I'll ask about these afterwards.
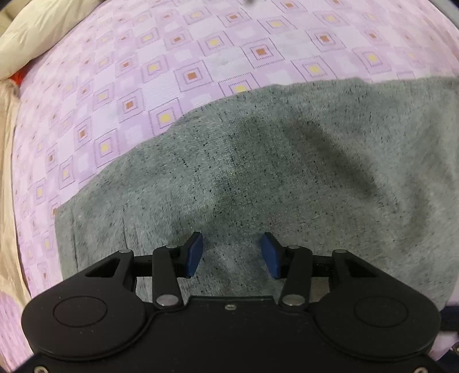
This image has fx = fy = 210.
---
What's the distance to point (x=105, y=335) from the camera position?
0.040 metres.
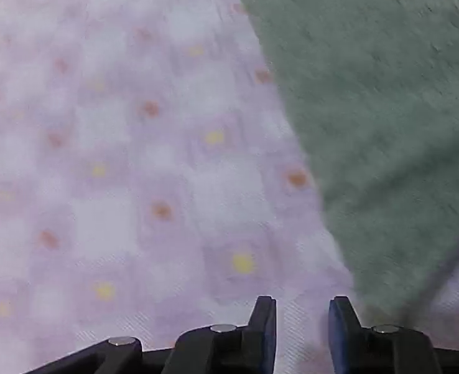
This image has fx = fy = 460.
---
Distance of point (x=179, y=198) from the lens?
0.256 metres.
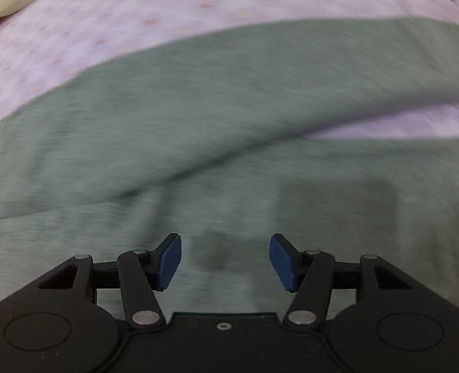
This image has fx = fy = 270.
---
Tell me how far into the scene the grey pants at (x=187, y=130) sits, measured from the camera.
0.196 metres.
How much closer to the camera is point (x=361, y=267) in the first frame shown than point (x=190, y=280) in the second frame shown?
0.151 metres.
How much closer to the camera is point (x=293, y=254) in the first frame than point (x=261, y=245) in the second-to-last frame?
0.132 metres.
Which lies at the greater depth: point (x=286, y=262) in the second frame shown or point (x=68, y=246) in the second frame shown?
Point (x=68, y=246) in the second frame shown.
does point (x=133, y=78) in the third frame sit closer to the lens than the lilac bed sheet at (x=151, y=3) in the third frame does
Yes.
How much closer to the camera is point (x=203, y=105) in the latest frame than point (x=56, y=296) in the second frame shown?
0.036 metres.
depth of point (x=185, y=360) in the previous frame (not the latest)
0.089 metres.
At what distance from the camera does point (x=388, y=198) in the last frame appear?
0.182 metres.
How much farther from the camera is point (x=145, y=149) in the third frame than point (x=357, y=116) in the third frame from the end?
0.038 metres.
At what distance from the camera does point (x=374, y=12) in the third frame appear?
0.248 metres.
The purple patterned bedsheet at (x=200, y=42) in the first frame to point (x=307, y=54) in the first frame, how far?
0.128 metres.
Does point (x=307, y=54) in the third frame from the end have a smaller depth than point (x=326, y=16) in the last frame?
Yes.
